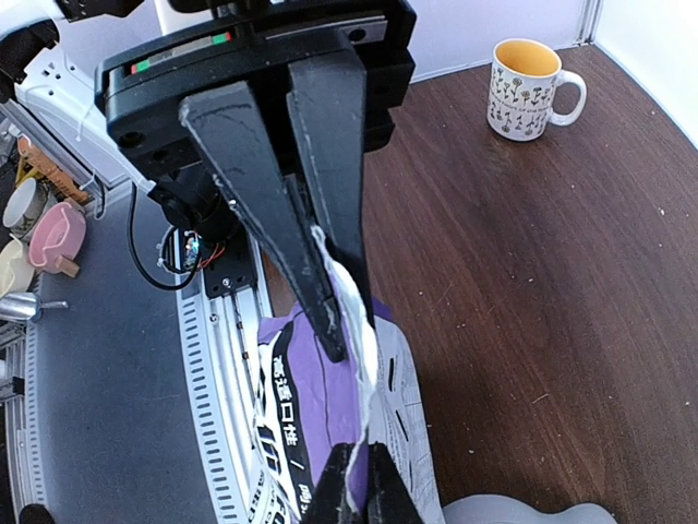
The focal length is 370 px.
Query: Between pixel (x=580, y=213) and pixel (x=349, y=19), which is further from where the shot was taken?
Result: Pixel (x=580, y=213)
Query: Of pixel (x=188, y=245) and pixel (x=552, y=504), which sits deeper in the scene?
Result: Pixel (x=188, y=245)
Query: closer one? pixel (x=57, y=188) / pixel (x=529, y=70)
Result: Pixel (x=529, y=70)
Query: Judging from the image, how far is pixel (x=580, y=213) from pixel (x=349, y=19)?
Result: 42.0 cm
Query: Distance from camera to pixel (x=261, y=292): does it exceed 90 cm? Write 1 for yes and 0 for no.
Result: 0
